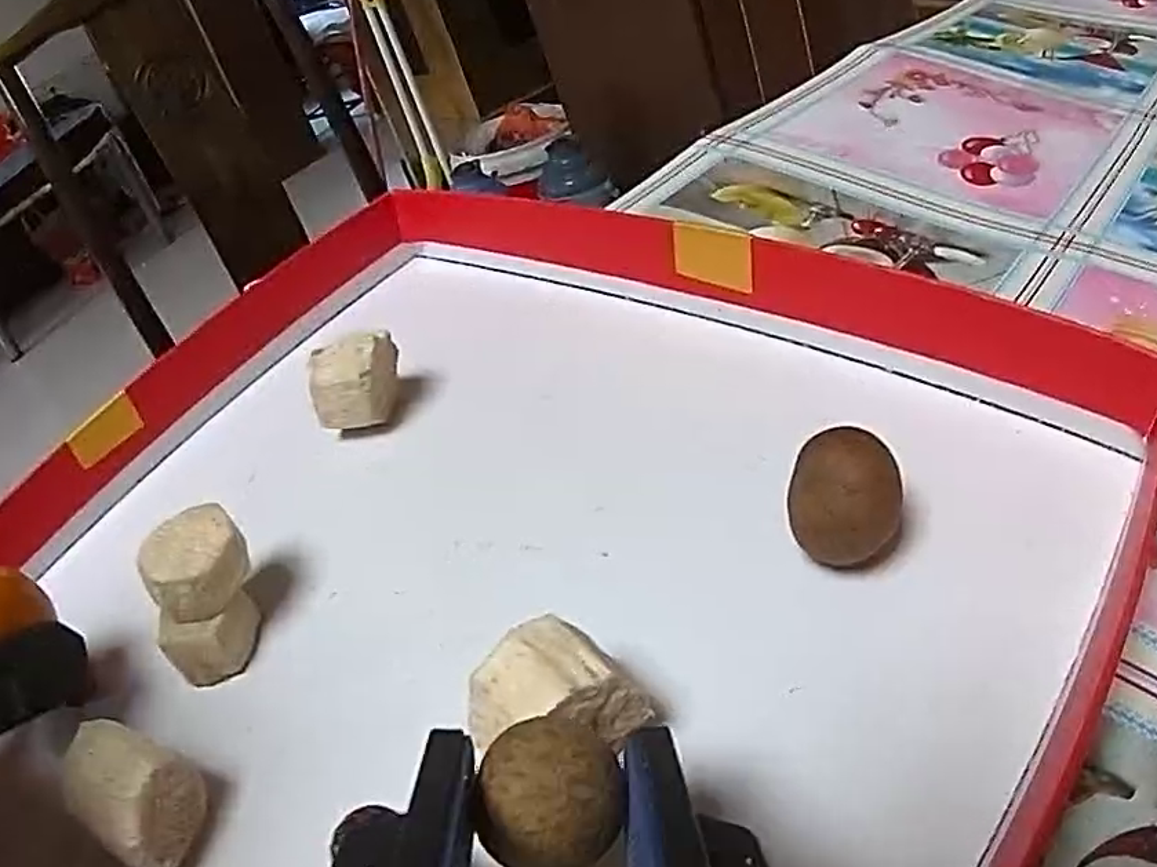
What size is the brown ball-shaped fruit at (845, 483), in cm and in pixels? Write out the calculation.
True size ≈ 2.7 cm
Edge pixels: (845, 426), (845, 567)
Size in the image = 567 - 426 = 141 px
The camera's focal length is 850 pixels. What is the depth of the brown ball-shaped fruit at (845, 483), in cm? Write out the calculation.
Depth = focal length * true size / size in the image = 850 * 2.7 / 141 = 16.3 cm
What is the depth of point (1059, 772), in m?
0.100
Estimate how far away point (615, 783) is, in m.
0.120
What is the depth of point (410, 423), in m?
0.229
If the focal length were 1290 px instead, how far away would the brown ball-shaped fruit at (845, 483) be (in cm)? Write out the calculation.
Depth = focal length * true size / size in the image = 1290 * 2.7 / 141 = 24.7 cm
